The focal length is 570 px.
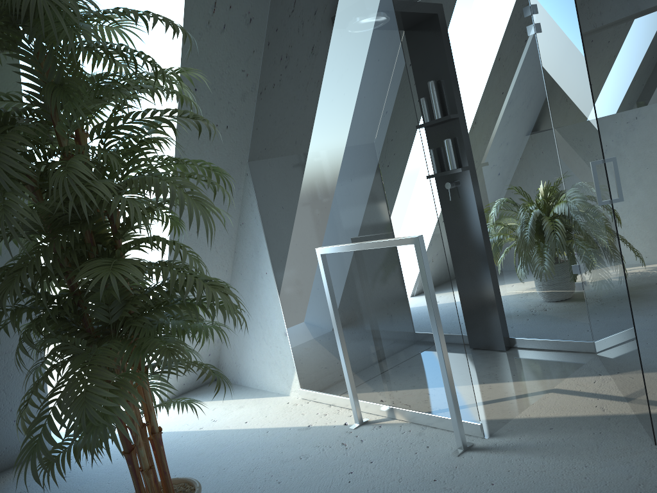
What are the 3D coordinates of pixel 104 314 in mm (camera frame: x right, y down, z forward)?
(-648, 196, 1649)

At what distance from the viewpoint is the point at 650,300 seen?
11.8 ft

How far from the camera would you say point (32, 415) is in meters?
1.84

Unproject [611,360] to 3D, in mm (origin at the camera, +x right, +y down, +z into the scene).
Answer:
(1239, 498, 2488)

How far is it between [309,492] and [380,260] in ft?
3.23

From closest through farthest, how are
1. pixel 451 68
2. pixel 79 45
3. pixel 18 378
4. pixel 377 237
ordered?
pixel 79 45
pixel 377 237
pixel 18 378
pixel 451 68

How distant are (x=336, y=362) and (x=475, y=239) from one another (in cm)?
107

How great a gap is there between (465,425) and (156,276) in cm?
146

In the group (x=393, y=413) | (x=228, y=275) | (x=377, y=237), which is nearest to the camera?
(x=377, y=237)

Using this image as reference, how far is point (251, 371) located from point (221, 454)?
0.93 metres

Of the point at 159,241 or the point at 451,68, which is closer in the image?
the point at 159,241

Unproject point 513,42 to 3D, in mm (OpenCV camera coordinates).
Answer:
(937, -1031, 2880)

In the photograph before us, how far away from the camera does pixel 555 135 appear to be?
110 inches

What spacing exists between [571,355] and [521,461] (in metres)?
1.10

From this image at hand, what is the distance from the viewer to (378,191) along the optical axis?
2.42 metres

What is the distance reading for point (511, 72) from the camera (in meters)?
2.92

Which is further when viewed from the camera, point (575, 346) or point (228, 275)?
point (228, 275)

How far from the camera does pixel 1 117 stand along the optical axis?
169 cm

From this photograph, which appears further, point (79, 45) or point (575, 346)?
point (575, 346)

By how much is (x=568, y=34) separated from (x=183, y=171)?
144 cm

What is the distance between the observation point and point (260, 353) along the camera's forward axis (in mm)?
3476

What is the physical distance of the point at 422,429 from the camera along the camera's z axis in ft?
8.18

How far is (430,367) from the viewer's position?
2.42 meters
